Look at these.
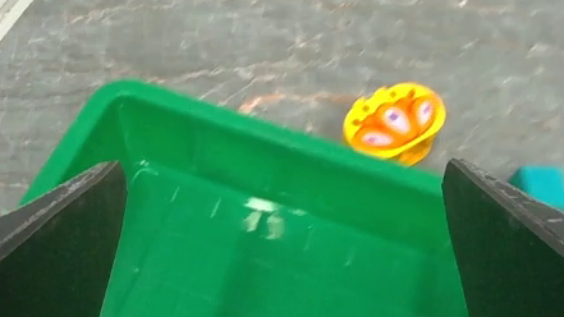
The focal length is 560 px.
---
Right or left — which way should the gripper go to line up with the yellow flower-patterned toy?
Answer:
Right
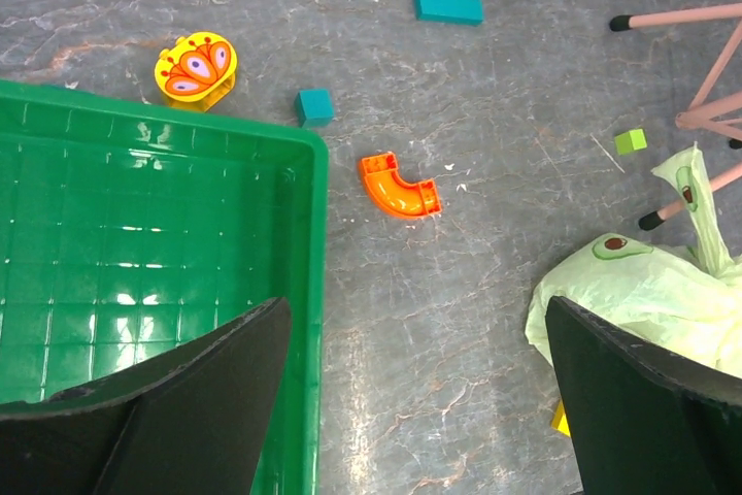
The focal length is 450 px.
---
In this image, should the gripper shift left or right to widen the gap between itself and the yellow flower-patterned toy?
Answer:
Right
